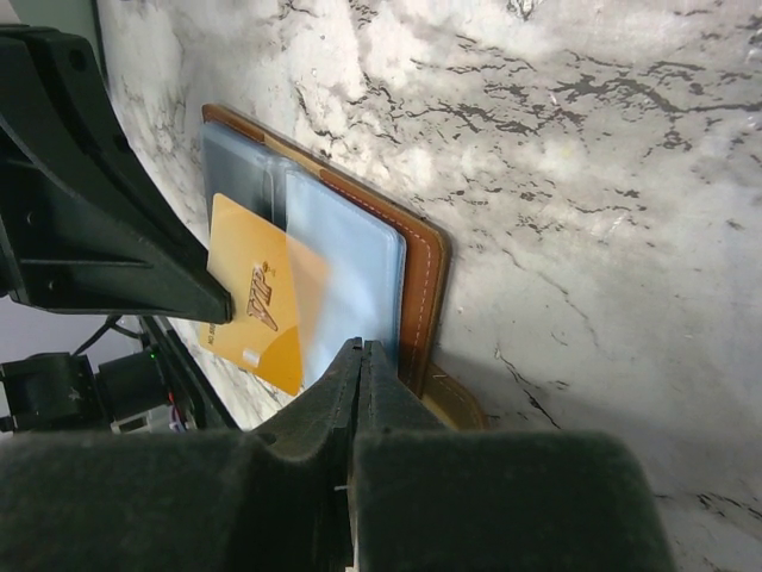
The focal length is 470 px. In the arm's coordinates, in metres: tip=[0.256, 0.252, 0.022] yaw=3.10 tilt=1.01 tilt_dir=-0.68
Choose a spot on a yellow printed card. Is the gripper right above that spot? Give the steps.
Yellow printed card: at (263, 267)
Going straight down, the gripper lands at: (391, 341)
Gap right in the picture ≈ -0.057 m
Gap up in the picture ≈ 0.017 m
Picture right, in the arm's axes = (cos(yaw), sin(yaw)) = (cos(3.10), sin(3.10)) = (-0.999, 0.042)
Picture up, in the arm's axes = (-sin(yaw), cos(yaw)) = (-0.042, -0.999)
Move = gap right × picture right + gap up × picture up = -0.057 × (-0.999, 0.042) + 0.017 × (-0.042, -0.999) = (0.056, -0.019) m
Goal = tip + move = (0.256, 0.252) + (0.056, -0.019) = (0.312, 0.233) m
Distance to move = √(0.056² + (-0.019)²) = 0.059 m
Lined up (within 0.02 m)? 0.059 ≥ 0.02, so no
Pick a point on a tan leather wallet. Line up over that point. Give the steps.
Tan leather wallet: at (426, 265)
Going straight down, the gripper lands at: (391, 341)
Gap right in the picture ≈ 0.022 m
Gap up in the picture ≈ 0.032 m
Picture right, in the arm's axes = (cos(yaw), sin(yaw)) = (cos(3.10), sin(3.10)) = (-0.999, 0.042)
Picture up, in the arm's axes = (-sin(yaw), cos(yaw)) = (-0.042, -0.999)
Move = gap right × picture right + gap up × picture up = 0.022 × (-0.999, 0.042) + 0.032 × (-0.042, -0.999) = (-0.023, -0.031) m
Goal = tip + move = (0.256, 0.252) + (-0.023, -0.031) = (0.233, 0.221) m
Distance to move = √((-0.023)² + (-0.031)²) = 0.039 m
Lined up already (within 0.02 m)? 0.039 ≥ 0.02, so no
